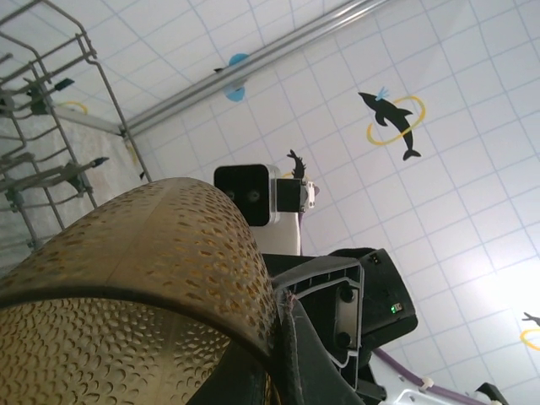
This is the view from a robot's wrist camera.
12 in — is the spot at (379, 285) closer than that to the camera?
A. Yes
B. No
A
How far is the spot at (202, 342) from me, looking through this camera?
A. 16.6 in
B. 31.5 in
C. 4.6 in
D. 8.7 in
C
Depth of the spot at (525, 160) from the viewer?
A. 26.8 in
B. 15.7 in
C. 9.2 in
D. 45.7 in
A
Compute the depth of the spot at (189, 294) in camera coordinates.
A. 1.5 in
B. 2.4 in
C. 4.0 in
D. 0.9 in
B
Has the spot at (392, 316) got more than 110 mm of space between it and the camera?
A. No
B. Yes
B
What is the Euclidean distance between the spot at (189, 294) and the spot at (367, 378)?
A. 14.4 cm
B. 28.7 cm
B
